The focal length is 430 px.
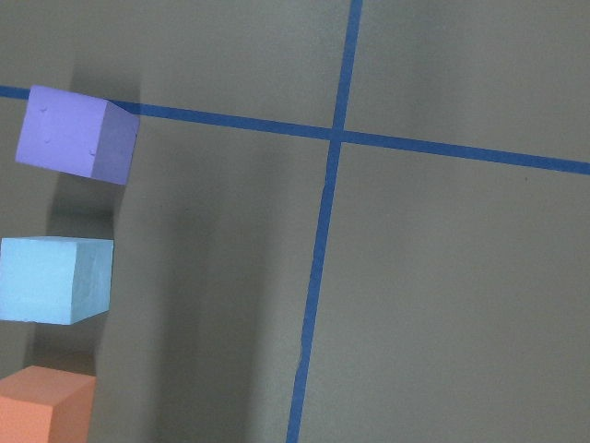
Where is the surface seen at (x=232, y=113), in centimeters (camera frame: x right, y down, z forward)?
(-5.5, -9.3, 37.3)

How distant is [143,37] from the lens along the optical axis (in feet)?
1.240

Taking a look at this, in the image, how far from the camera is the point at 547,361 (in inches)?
14.04

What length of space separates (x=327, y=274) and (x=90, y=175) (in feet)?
0.668

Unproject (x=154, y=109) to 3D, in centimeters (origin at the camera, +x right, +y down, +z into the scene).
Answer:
(-12.4, -9.8, 37.6)

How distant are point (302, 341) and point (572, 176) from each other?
0.268 meters

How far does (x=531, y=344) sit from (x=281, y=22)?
13.74 inches

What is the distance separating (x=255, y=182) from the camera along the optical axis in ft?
1.217

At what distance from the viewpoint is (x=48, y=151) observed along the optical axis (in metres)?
0.319

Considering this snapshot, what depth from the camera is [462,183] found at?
0.363 metres

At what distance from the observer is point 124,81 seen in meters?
0.378

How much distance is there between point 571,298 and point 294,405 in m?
0.251

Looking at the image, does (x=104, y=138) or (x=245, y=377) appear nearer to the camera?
(x=104, y=138)

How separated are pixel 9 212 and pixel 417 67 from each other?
1.256 feet

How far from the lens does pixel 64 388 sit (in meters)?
0.345

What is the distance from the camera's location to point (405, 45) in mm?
367

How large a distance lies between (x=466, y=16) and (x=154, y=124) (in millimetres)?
287

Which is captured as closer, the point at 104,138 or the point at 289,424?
the point at 104,138

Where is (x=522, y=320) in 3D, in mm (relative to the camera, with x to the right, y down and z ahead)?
(191, 85, 358)

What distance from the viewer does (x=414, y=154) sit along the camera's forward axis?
36.5 centimetres

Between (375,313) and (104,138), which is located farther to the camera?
(375,313)
